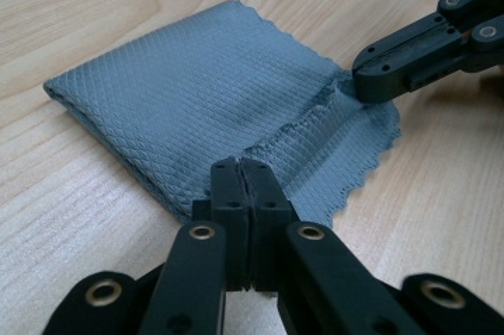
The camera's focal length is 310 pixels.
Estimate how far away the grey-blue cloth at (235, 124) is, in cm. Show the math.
Real span ≈ 11.1 cm
Edges: (126, 44), (343, 204)
Span in the image = √((343 − 126)² + (204 − 44)²) = 270 px
Distance from the camera = focal length × real span ÷ span in the image = 310 × 11.1 ÷ 270 = 12.7 cm
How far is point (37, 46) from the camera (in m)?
0.145
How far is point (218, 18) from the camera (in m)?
0.168
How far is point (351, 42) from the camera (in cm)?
19.4
